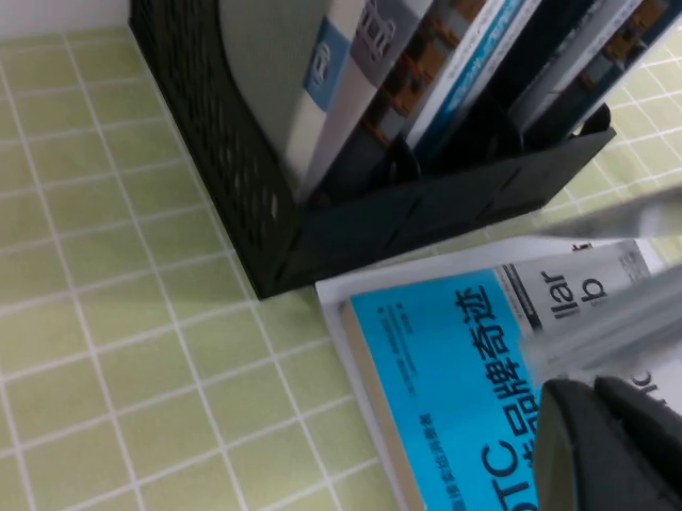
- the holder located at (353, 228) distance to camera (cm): 38.7
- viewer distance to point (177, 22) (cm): 43.5
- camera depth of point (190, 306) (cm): 41.6
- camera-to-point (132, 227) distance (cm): 43.5
